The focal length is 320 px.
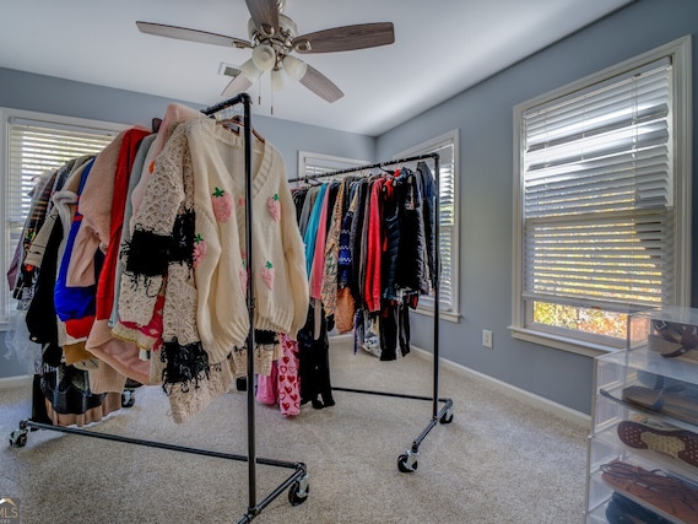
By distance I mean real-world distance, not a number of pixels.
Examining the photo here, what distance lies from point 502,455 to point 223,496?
1418 mm

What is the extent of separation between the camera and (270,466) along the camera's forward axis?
1.65m

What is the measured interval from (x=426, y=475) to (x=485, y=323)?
4.74ft

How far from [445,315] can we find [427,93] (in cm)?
200

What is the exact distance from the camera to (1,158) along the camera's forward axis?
7.70 ft

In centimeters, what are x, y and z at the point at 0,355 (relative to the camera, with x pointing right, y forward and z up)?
(-271, 238, -72)

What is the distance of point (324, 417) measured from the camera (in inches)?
82.8

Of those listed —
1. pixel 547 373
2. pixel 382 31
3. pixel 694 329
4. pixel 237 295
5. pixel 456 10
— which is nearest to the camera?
pixel 237 295

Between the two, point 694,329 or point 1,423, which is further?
point 1,423

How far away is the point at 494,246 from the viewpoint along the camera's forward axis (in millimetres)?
2627

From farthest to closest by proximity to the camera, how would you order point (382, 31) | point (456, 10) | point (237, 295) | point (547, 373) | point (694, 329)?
1. point (547, 373)
2. point (456, 10)
3. point (382, 31)
4. point (694, 329)
5. point (237, 295)

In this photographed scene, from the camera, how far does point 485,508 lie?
1.40 m

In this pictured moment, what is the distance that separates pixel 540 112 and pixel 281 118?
7.82 feet

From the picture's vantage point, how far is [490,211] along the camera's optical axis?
8.71ft

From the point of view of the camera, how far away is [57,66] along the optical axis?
2349mm

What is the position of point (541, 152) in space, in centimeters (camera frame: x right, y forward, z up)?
(133, 231, 76)

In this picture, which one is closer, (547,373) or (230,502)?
(230,502)

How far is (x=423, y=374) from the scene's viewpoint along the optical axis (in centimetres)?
292

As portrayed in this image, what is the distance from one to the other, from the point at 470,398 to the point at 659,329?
1.40 meters

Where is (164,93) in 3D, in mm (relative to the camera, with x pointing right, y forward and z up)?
(-1657, 2823, 1507)

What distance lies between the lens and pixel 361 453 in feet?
5.74

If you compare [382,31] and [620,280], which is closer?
[382,31]

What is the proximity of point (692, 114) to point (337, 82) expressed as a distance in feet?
7.14
